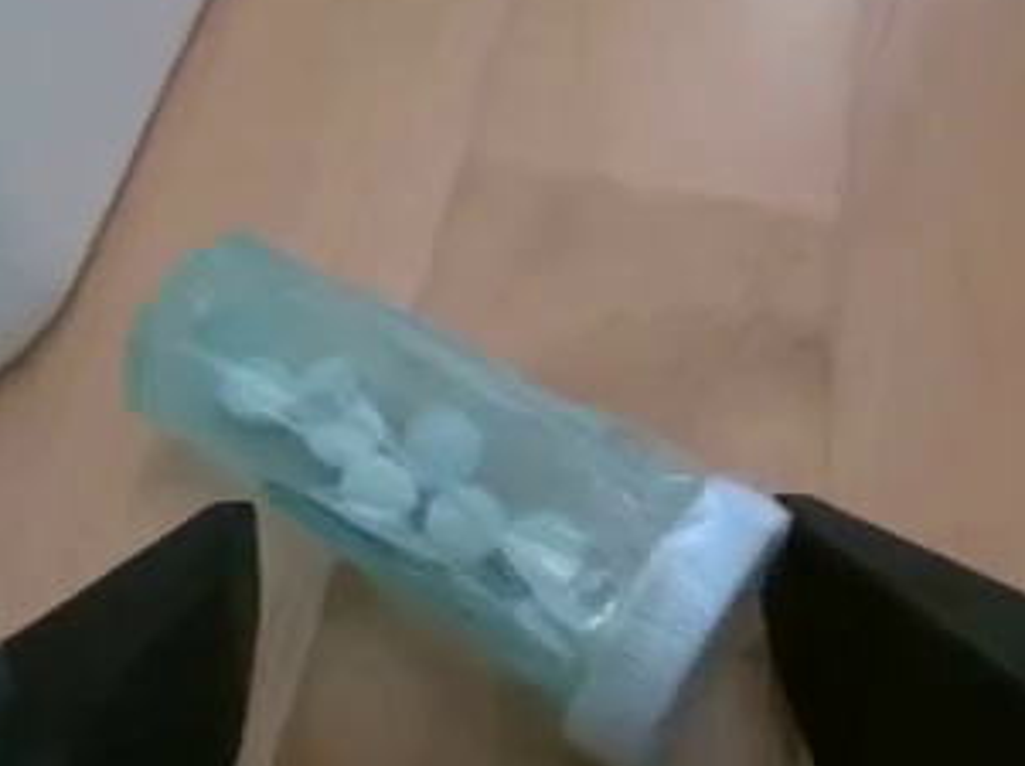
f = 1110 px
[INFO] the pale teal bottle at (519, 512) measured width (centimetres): 2.4
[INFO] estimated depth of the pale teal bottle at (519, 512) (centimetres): 9.8
